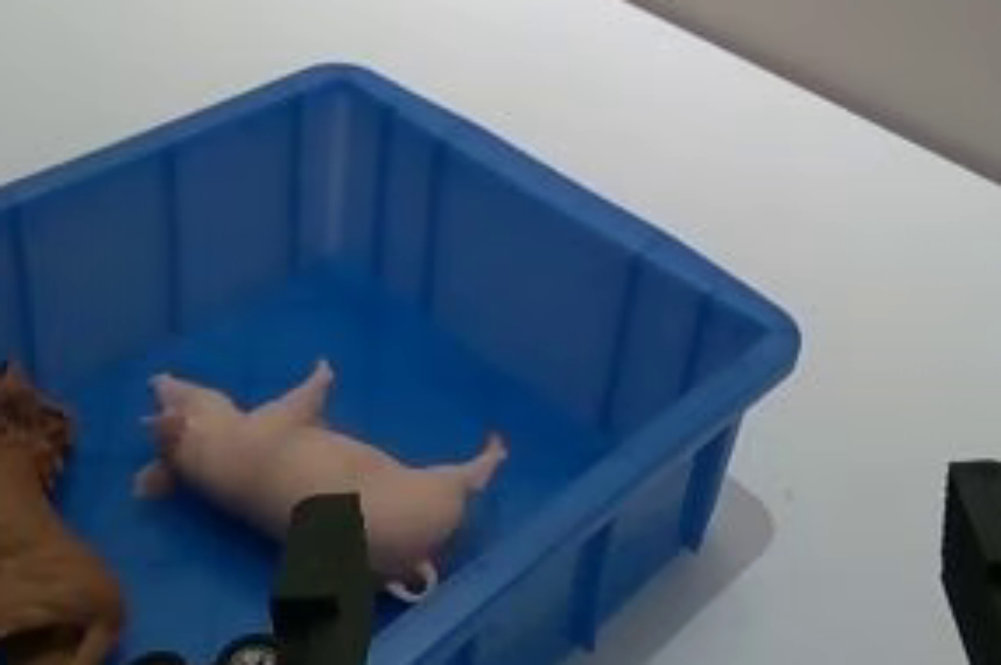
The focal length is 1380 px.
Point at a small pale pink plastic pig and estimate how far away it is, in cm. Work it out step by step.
Pixel: (260, 460)
Opposite edges: (160, 401), (460, 518)
Size in pixels = sqrt((460 - 160)**2 + (518 - 401)**2) = 322 px
Real size ~ 8.4 cm
Distance = focal length * real size / size in pixels = 1380 * 8.4 / 322 = 36.0 cm
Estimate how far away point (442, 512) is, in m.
0.333
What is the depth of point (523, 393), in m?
0.407
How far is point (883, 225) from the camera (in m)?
0.524
